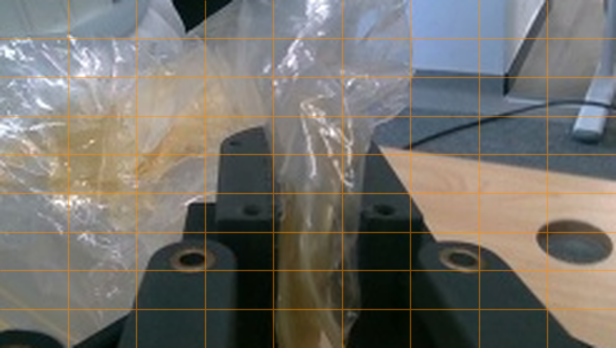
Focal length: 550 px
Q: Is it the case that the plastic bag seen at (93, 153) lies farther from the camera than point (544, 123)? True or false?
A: false
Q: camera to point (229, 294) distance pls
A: 6.7 centimeters
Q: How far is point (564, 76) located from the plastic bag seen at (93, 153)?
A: 190.5 centimeters
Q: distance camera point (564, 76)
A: 183.7 centimeters
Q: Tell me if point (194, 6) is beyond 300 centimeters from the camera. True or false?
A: false
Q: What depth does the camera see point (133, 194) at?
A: 17.1 centimeters
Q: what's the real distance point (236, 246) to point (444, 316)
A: 3.0 centimeters
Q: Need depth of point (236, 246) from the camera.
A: 8.0 centimeters
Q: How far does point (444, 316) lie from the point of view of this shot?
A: 6.9 centimeters
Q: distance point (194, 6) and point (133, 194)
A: 149.6 centimeters
